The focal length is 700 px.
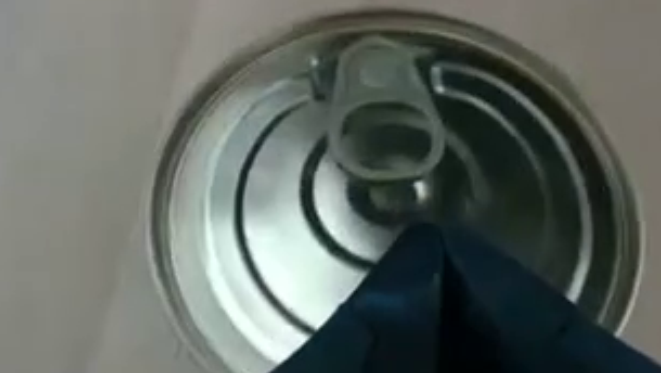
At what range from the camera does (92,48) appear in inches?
7.79

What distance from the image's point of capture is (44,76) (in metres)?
0.193

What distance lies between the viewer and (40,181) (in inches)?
6.97

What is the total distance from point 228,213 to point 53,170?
8.2 centimetres

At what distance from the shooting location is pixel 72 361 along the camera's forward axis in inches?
6.11

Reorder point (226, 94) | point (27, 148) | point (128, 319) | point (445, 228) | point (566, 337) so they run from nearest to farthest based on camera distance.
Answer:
point (566, 337)
point (445, 228)
point (226, 94)
point (128, 319)
point (27, 148)

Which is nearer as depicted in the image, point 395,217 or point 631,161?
point 395,217

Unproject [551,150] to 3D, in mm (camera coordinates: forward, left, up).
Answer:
(120, -38, 6)

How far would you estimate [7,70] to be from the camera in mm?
194

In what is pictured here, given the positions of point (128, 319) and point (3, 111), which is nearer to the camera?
point (128, 319)

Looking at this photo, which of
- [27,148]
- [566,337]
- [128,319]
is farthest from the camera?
[27,148]

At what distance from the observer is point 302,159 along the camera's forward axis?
119 millimetres

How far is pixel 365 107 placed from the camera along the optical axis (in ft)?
0.383

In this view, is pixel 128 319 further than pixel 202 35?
No

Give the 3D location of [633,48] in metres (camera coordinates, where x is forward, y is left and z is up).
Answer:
(0.196, -0.088, 0.040)

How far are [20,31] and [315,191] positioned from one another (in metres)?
0.129

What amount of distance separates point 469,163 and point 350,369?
64 millimetres

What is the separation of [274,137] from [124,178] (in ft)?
0.230

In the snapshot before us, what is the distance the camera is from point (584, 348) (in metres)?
0.066

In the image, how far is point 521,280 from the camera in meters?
0.082

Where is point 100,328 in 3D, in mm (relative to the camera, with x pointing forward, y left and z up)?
(159, 50, -31)

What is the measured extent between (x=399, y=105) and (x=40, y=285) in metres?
0.097

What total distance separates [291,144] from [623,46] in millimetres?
124
